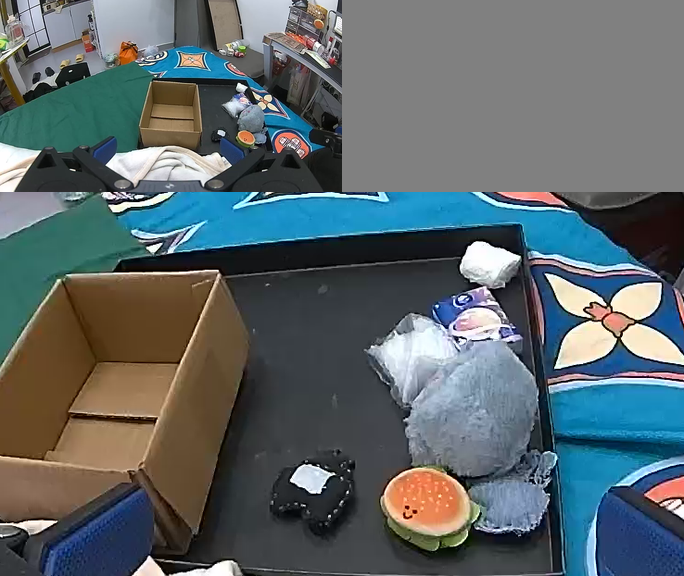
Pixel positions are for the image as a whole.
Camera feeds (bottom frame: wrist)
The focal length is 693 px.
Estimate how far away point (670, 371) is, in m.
0.506
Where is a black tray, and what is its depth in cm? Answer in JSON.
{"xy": [325, 350], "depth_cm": 57.7}
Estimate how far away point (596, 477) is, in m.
0.452
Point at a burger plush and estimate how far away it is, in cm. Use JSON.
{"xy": [428, 506], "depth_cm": 41.9}
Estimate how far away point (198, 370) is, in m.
0.454
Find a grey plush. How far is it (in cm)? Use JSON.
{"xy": [475, 403], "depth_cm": 42.2}
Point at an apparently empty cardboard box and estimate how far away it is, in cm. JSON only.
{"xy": [117, 403], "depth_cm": 54.2}
